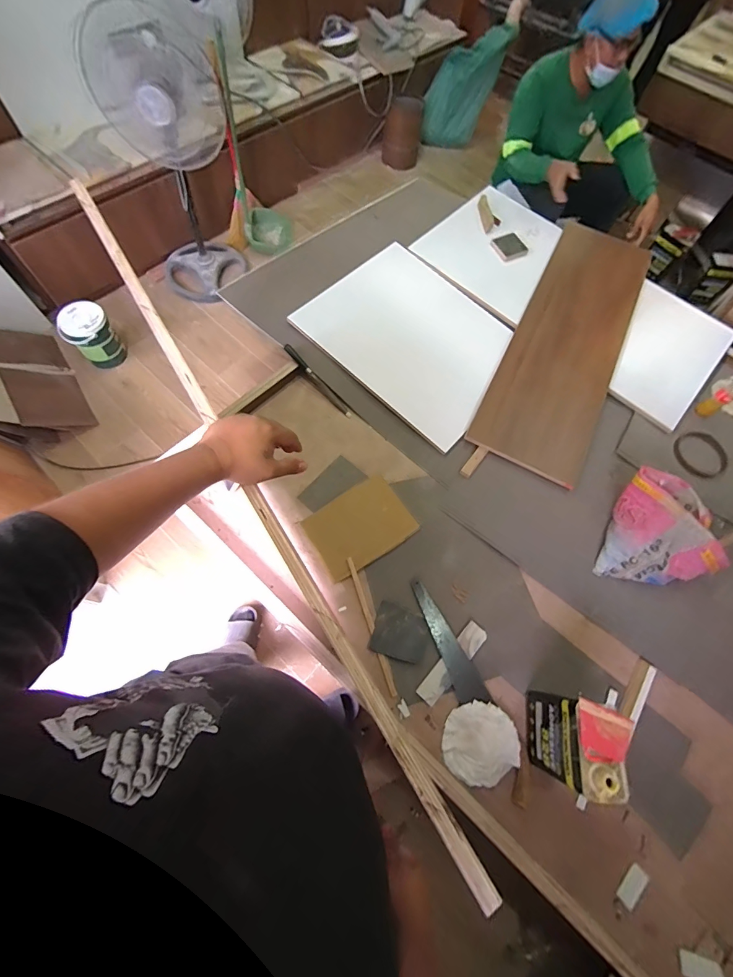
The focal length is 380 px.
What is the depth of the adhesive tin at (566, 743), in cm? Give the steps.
Edges: (589, 699), (589, 802)
Actual span ≈ 22.9 cm
Span in the image = 802 - 699 = 103 px
Distance = focal length · actual span / span in the image = 380 · 22.9 / 103 = 84.5 cm
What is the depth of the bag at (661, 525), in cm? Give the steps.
Edges: (595, 562), (728, 562)
Actual span ≈ 38.4 cm
Span in the image = 728 - 595 = 133 px
Distance = focal length · actual span / span in the image = 380 · 38.4 / 133 = 109.7 cm
